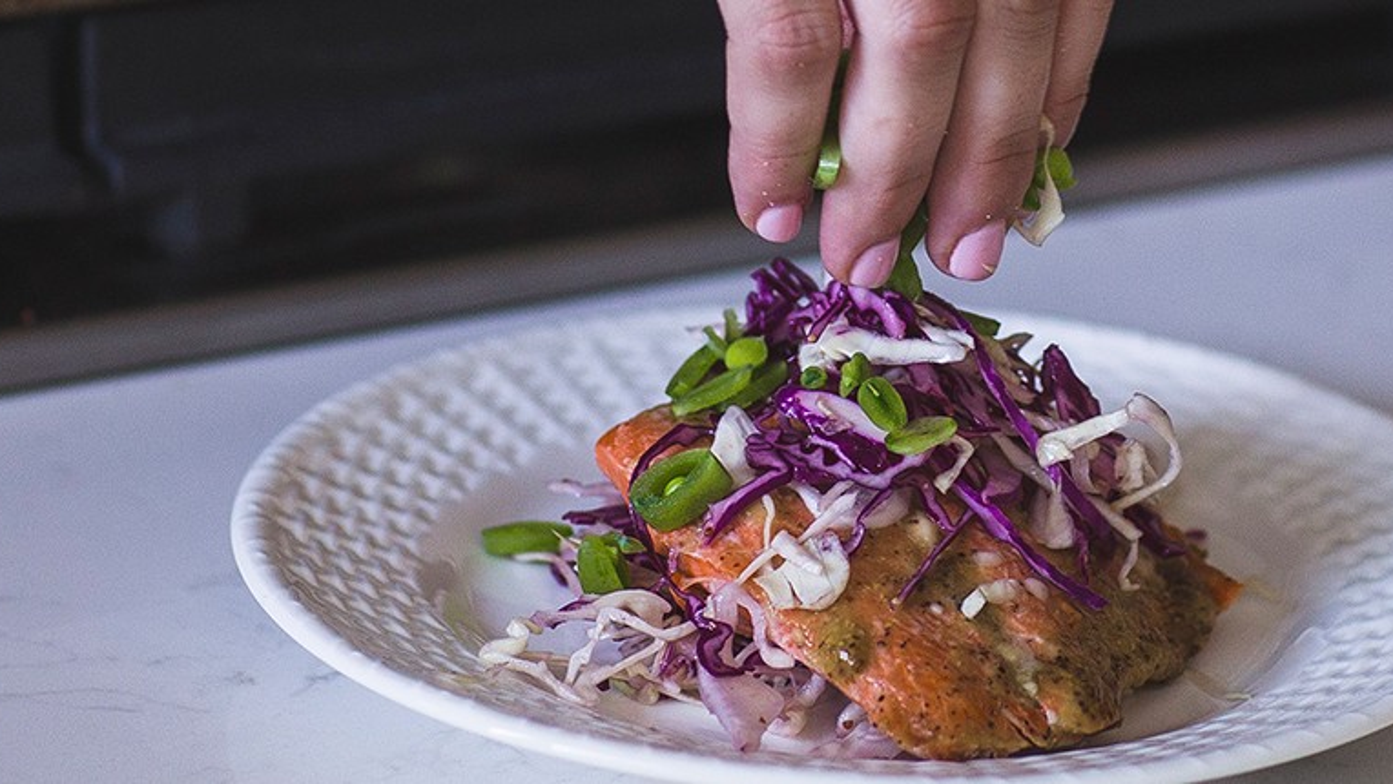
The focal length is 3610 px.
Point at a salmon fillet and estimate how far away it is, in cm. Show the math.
Location: (943, 648)
Edges: (598, 467), (1173, 675)
Span in the image = sqrt((1173 - 598)^2 + (675 - 467)^2) = 611 px
Physical span ≈ 12.5 cm
Depth = focal length * physical span / span in the image = 3610 * 12.5 / 611 = 73.9 cm
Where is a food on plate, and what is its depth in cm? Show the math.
Location: (872, 538)
Edges: (489, 533), (1195, 538)
Span in the image = sqrt((1195 - 489)^2 + (538 - 533)^2) = 706 px
Physical span ≈ 14.8 cm
Depth = focal length * physical span / span in the image = 3610 * 14.8 / 706 = 75.7 cm
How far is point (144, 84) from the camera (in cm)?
95.4
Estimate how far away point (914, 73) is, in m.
0.727
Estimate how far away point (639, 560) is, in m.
0.781
